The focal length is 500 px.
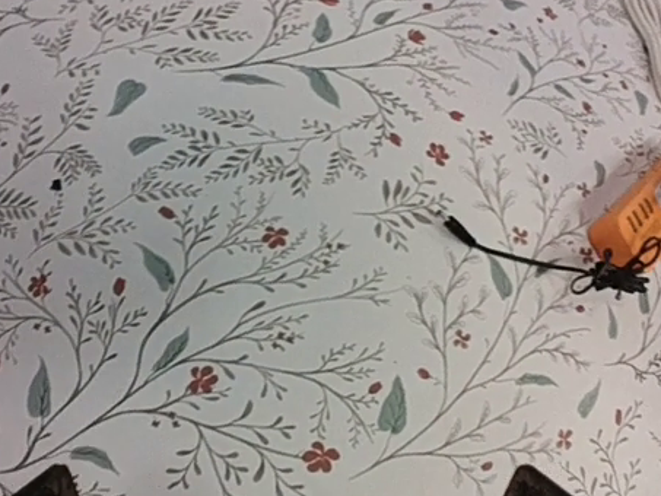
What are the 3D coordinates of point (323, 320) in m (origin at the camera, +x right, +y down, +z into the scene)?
(-0.004, 0.040, 0.276)

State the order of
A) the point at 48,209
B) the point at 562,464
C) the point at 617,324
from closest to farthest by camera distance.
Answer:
the point at 48,209 < the point at 562,464 < the point at 617,324

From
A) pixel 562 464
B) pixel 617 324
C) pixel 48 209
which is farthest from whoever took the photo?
pixel 617 324

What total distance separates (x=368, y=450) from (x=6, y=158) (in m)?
0.278

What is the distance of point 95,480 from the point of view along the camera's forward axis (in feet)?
0.722

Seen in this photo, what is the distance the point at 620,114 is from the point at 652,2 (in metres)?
0.218

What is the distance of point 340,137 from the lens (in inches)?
12.44

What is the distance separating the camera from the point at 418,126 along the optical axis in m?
0.334

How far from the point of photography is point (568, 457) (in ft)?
0.938

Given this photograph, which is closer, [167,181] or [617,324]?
[167,181]

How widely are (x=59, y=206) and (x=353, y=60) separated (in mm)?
222

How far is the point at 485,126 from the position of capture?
349mm

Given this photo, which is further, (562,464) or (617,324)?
(617,324)

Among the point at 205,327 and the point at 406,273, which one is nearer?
the point at 205,327

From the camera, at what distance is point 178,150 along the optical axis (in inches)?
11.31

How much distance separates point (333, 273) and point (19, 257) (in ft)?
0.601

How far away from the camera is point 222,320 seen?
0.263 m

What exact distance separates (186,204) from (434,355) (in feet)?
0.557

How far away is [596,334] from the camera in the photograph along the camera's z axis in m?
0.319

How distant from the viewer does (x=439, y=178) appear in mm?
324

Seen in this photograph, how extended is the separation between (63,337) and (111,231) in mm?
66

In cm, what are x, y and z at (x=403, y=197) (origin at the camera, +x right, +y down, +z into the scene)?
(4.6, -3.2, 31.3)

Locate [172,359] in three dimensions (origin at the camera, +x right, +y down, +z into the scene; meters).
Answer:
(-0.083, 0.060, 0.250)
